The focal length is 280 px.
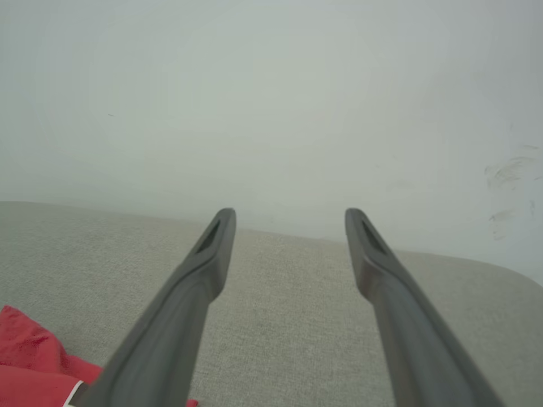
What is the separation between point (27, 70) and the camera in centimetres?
65.8

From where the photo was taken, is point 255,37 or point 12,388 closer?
point 12,388

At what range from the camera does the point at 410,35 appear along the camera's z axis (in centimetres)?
45.4

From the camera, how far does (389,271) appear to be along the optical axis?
76 mm

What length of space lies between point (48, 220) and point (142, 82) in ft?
1.076

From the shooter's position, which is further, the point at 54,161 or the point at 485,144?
the point at 54,161

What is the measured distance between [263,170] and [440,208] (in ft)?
1.246

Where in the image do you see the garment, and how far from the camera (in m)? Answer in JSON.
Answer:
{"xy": [12, 361], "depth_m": 0.223}

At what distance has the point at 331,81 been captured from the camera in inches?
20.14

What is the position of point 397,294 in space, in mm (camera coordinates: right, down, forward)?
(33, 24, 71)

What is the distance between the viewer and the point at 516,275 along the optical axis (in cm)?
41.8

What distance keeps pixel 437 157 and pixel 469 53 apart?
0.605ft

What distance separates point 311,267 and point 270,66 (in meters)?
0.383

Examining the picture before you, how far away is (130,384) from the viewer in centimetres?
5.4

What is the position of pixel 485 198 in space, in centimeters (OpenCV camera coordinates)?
(42.7, -1.0, 52.3)

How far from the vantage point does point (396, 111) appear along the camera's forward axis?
0.504 m

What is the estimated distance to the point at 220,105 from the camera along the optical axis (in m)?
0.578

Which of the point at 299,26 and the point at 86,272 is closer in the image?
the point at 86,272
